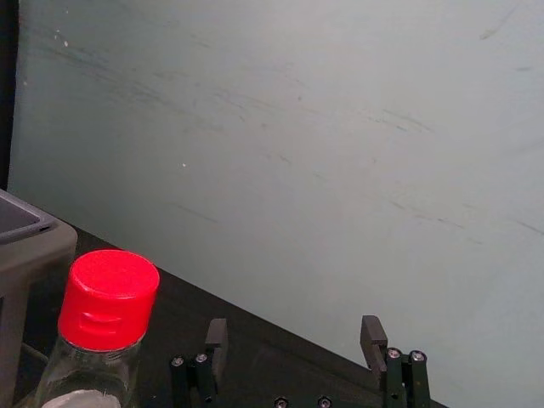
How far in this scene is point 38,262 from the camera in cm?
12.1

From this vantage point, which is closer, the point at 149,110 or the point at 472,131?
the point at 472,131

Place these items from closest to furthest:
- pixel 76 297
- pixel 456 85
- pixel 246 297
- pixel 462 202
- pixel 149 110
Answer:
pixel 76 297, pixel 456 85, pixel 462 202, pixel 149 110, pixel 246 297

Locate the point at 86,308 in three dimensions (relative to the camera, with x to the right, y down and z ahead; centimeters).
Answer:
(-5.6, 3.2, 10.1)

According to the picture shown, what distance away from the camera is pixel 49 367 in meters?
0.118

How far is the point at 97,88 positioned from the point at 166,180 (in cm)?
23.8

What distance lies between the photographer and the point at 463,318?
640 mm

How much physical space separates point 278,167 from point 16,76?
614mm

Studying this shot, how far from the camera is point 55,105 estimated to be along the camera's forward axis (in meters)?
0.727

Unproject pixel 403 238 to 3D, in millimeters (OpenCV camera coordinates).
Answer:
(248, 63, 629)

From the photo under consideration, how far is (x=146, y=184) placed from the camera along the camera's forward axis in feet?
2.371

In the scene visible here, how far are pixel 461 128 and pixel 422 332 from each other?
0.401m

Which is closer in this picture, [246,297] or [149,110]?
[149,110]

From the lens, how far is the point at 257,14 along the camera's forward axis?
0.589 metres

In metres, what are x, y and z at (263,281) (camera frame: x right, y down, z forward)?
(-0.016, 0.165, 0.720)

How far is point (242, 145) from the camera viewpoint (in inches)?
25.83

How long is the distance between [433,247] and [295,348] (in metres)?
0.381

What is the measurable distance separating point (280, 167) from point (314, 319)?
332 millimetres

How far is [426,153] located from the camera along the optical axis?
58.2 cm

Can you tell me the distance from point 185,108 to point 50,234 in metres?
0.573

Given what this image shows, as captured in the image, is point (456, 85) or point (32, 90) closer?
point (456, 85)

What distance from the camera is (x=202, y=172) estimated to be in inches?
27.06

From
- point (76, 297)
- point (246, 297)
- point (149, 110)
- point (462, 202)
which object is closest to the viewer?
point (76, 297)
